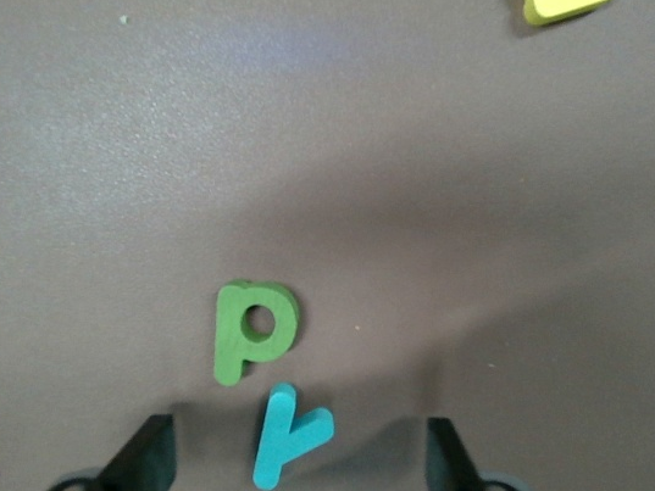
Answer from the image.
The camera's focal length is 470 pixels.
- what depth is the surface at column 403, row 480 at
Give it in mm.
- ~158 millimeters
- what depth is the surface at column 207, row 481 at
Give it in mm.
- ~158 millimeters
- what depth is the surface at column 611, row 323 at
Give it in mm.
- ~148 millimeters
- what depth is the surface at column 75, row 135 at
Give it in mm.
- ~142 millimeters
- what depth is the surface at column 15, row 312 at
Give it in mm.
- ~150 millimeters
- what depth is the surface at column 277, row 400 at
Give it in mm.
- ~146 millimeters
